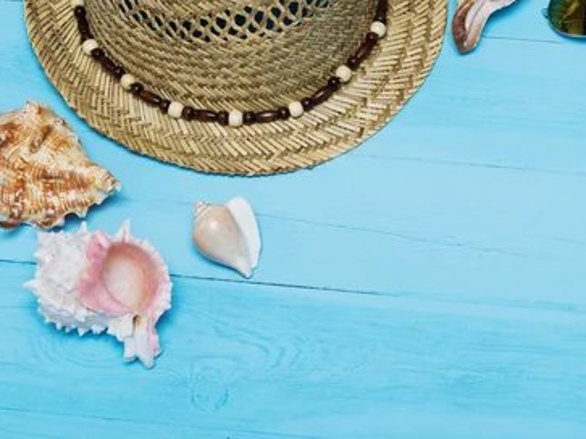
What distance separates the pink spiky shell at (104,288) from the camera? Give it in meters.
Roughly 1.30 m
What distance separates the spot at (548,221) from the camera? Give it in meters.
Roughly 1.36 m
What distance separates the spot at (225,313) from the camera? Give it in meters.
Roughly 1.33 m
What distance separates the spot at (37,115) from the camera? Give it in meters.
Roughly 1.33 m
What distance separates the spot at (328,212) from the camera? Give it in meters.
Roughly 1.35 m
